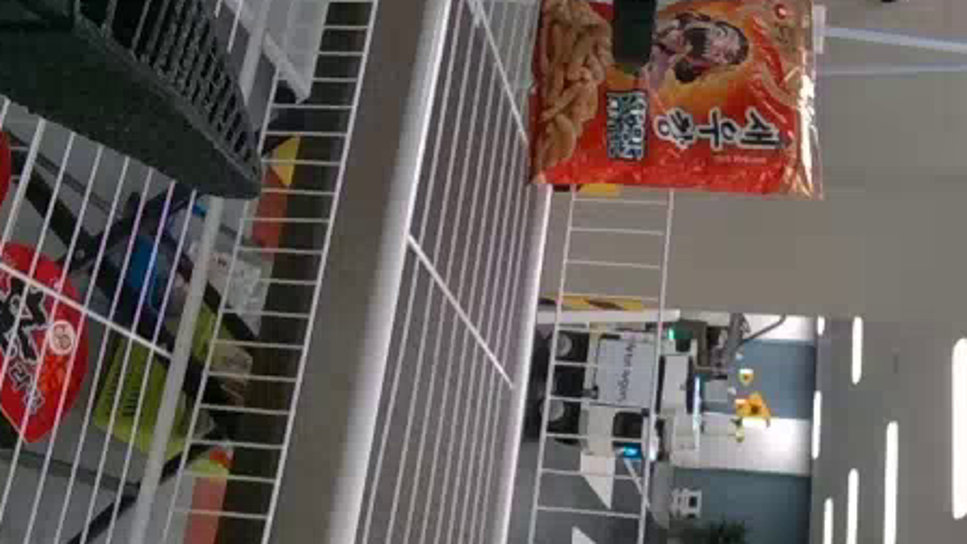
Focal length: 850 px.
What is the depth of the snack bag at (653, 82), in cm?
62.7
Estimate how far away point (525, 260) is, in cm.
62.8
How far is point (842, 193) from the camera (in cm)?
181.3
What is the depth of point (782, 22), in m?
0.637
